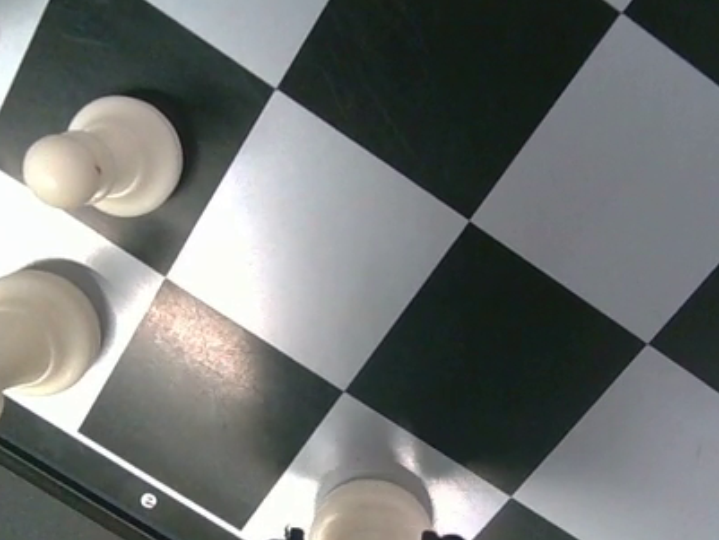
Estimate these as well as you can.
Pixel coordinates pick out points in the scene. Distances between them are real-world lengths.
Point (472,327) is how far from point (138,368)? ~5.1 centimetres.
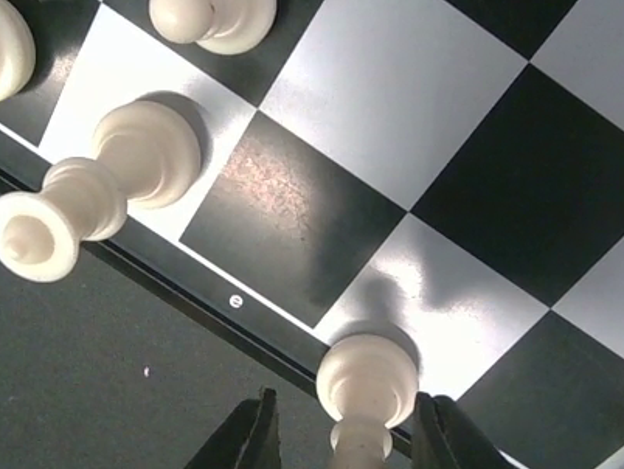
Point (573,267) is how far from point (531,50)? ~3.9 centimetres.
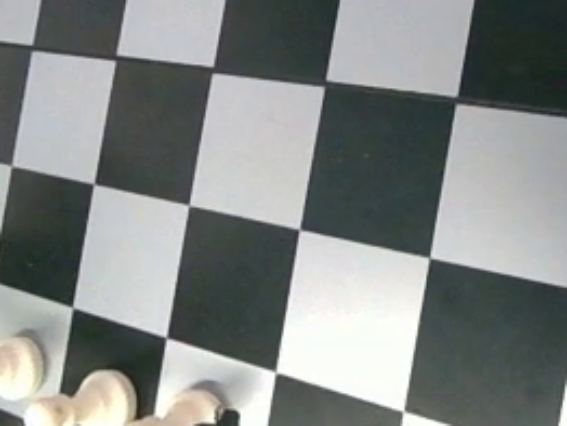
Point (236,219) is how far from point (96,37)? ~6.6 centimetres.
